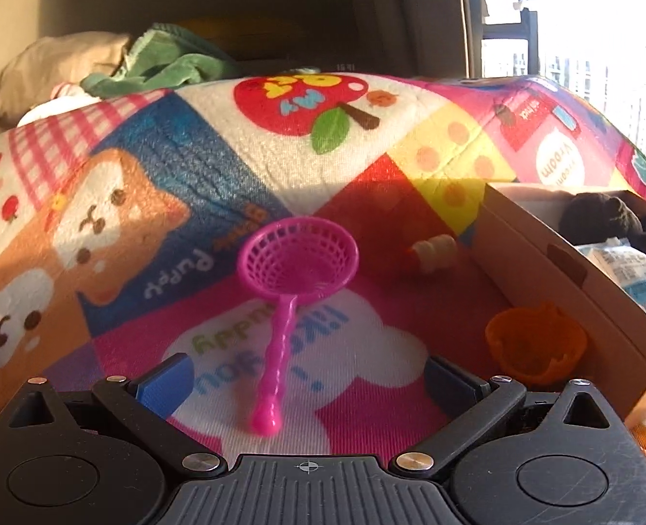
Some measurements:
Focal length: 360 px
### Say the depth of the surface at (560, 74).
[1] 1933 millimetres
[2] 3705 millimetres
[1]

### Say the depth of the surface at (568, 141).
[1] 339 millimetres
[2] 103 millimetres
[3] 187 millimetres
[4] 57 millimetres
[1]

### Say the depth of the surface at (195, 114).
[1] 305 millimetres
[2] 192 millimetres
[1]

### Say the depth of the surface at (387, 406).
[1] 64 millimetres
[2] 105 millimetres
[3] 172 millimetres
[3]

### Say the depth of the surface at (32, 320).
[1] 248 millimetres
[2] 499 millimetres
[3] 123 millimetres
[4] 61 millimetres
[1]

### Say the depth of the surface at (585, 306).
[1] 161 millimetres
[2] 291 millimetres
[1]

